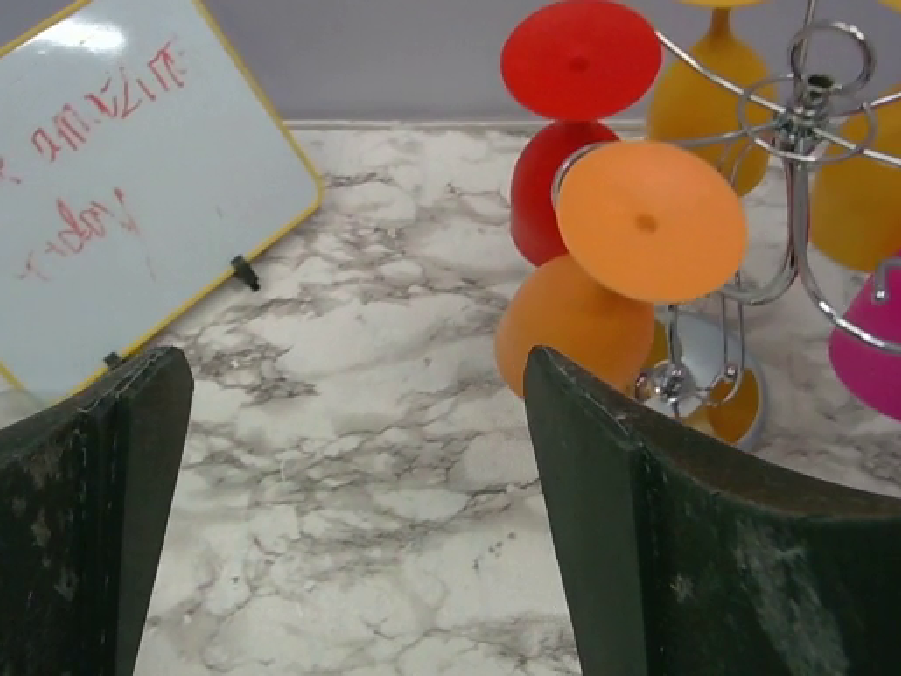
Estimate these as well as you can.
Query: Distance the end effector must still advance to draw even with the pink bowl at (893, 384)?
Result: Approximately 9.5 cm.
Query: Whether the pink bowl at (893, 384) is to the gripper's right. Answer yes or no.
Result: Yes.
